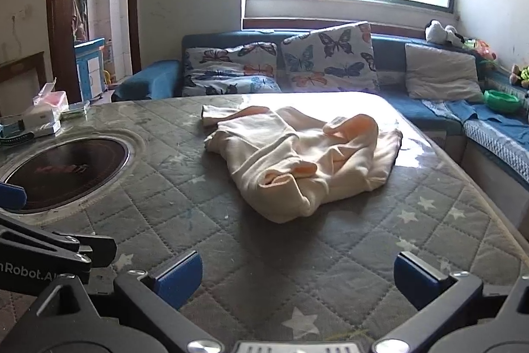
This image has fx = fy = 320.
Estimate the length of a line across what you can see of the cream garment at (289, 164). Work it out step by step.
Actual size ≈ 21.4 cm
Endpoints: (227, 163), (391, 167)
Size in pixels = √((391 − 227)² + (167 − 163)²) = 164 px
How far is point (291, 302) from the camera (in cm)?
23.8
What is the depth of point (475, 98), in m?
2.004
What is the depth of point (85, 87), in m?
2.902
